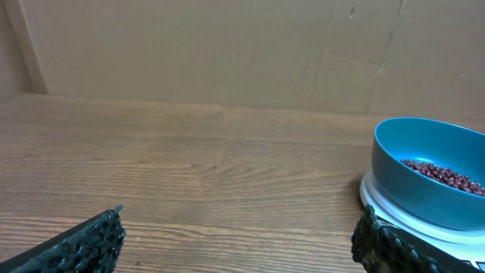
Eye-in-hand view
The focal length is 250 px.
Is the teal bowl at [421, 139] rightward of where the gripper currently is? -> Yes
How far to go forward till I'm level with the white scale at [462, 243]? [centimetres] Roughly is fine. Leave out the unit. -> 12
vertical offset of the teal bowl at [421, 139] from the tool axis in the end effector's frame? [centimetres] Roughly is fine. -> down by 9
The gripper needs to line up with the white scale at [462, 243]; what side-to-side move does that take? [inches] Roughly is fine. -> right by 9
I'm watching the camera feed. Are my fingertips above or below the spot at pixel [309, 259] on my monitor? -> Above
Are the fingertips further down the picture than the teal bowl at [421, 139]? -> Yes
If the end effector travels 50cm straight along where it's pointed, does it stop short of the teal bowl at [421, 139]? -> No
